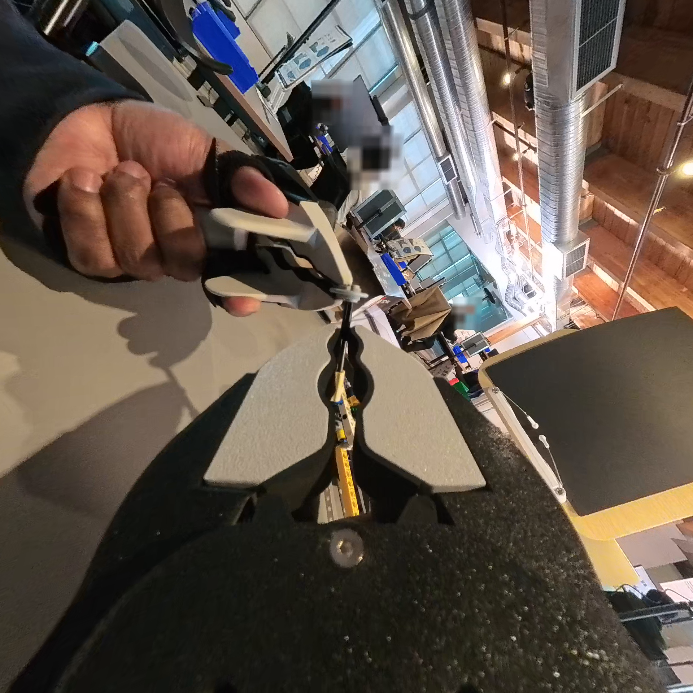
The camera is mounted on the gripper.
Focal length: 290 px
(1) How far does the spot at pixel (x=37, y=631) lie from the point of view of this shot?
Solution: 3.9 in
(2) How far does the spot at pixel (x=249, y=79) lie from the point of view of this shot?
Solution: 54.5 in
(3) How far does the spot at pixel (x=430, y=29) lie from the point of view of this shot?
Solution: 162.1 in
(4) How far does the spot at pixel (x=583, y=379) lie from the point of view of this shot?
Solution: 21.8 in
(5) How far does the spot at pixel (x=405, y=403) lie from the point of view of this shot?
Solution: 3.4 in
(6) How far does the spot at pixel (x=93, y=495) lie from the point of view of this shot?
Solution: 5.0 in
